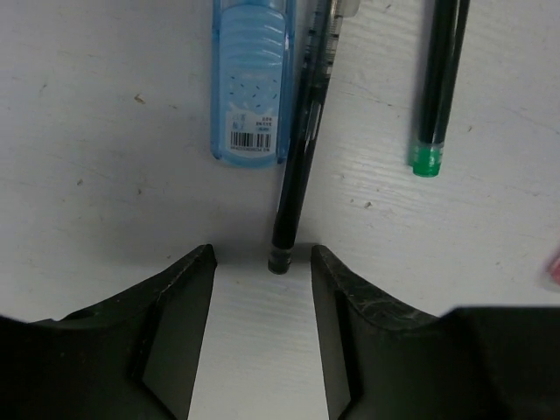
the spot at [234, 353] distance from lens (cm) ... 17.8
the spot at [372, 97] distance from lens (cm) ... 11.8
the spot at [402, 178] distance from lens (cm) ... 13.3
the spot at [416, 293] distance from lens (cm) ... 16.0
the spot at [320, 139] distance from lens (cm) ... 12.5
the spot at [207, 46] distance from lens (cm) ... 11.0
